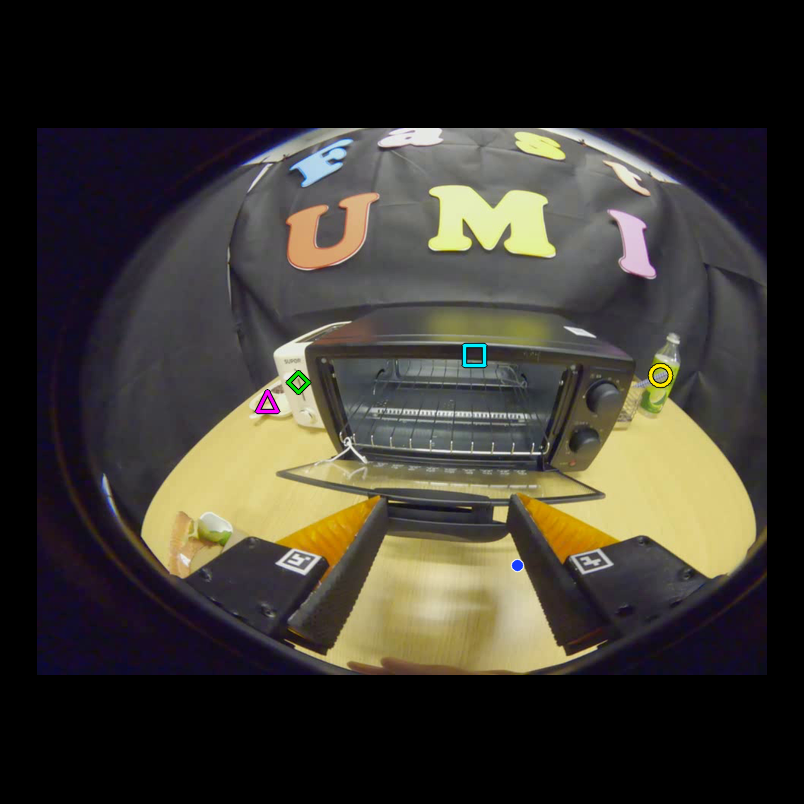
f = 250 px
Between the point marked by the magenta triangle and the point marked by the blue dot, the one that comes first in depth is the point marked by the blue dot.
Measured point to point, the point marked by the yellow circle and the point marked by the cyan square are 338 millimetres apart.
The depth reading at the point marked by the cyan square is 195 millimetres.
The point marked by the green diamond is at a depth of 357 millimetres.
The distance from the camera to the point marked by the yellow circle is 227 millimetres.
